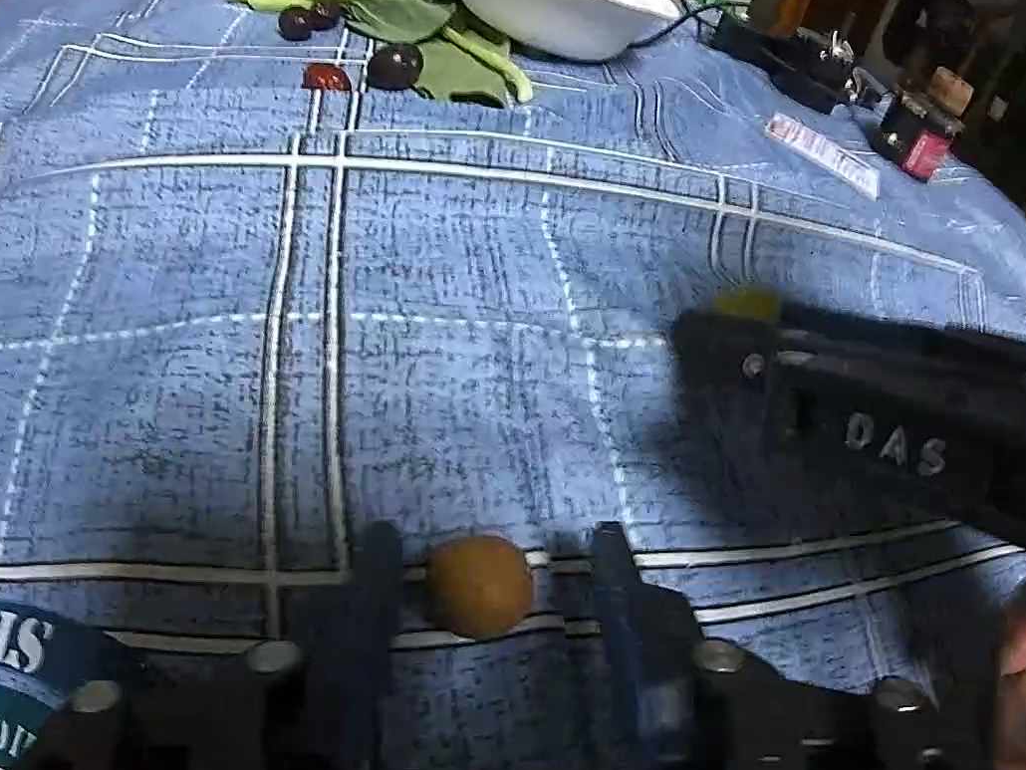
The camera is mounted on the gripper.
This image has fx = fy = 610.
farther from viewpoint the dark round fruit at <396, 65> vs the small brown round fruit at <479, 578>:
dark round fruit
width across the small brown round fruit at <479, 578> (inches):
0.8
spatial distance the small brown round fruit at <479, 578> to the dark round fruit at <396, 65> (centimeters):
23.9
